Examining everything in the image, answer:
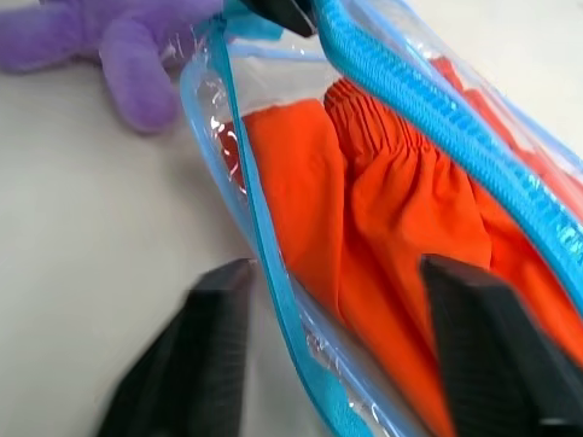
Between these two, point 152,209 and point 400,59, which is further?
point 152,209

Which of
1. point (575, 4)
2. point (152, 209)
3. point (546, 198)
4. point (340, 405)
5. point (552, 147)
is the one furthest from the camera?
point (575, 4)

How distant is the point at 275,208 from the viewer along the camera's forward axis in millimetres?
140

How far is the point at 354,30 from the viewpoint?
107 mm

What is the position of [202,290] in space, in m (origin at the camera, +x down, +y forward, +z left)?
(0.012, 0.080, 0.015)

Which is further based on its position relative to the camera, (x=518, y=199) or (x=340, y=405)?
(x=340, y=405)

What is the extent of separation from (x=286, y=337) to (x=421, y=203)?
5.9 centimetres

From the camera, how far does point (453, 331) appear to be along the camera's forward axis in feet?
0.259

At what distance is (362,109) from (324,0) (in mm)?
61

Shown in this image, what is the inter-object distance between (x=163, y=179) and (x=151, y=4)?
0.264ft

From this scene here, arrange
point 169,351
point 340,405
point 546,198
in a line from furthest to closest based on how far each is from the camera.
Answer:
point 340,405 > point 546,198 > point 169,351

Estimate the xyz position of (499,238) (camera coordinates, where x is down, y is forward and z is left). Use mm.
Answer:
(6, 148, -67)

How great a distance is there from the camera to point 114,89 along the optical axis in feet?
0.620

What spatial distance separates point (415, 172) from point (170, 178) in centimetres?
9.0

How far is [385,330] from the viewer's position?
126 millimetres

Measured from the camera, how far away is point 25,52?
19.5 cm

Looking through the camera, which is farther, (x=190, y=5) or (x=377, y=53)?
(x=190, y=5)

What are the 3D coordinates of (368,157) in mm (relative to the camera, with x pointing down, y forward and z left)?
(-21, 163, -27)

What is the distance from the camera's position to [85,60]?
0.220 metres

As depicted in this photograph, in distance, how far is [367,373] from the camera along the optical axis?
0.131m

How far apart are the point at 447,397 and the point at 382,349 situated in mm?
45

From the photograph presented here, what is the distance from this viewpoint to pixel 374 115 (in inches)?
6.77

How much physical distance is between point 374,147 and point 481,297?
3.96 inches
